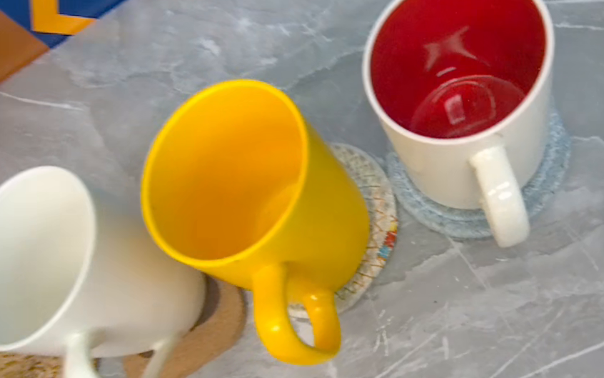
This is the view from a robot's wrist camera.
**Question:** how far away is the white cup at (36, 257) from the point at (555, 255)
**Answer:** About 278 millimeters

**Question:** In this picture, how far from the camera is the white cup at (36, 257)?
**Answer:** About 283 millimeters

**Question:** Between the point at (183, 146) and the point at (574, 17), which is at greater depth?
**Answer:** The point at (574, 17)

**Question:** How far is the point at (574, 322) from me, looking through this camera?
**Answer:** About 223 millimeters

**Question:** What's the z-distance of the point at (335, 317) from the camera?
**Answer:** About 249 millimeters

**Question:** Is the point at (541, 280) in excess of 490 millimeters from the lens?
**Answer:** No

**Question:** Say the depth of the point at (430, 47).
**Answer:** About 251 millimeters

